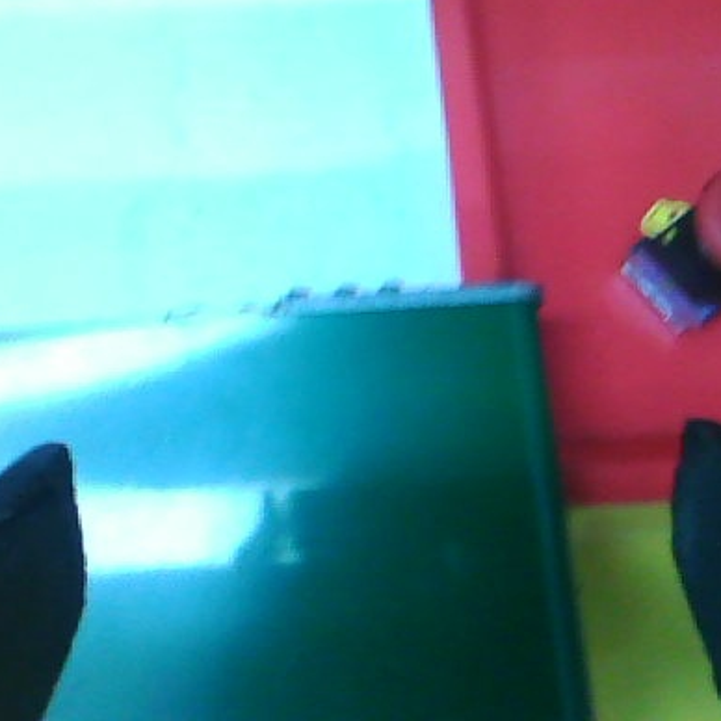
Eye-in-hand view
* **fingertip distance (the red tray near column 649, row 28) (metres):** 0.308
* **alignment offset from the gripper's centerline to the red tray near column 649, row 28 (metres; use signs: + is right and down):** [0.109, -0.025]
